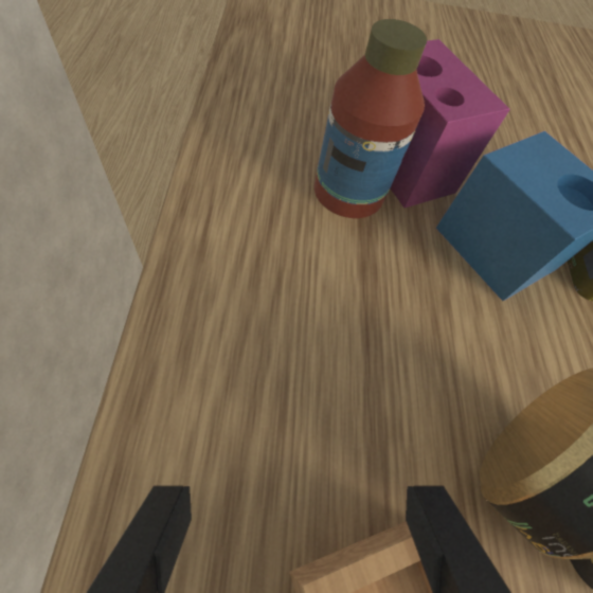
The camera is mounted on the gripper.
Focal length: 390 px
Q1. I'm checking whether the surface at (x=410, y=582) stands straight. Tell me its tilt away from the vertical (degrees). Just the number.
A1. 90

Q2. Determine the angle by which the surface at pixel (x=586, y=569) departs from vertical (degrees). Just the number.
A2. 0

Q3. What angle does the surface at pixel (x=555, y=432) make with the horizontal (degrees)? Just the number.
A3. 90

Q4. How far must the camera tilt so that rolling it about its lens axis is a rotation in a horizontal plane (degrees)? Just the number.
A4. 30

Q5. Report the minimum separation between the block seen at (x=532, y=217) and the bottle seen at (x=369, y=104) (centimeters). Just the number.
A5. 4.3

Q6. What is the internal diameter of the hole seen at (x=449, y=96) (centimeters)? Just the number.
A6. 2.0

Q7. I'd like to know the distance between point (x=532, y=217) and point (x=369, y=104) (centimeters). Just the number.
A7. 11.4

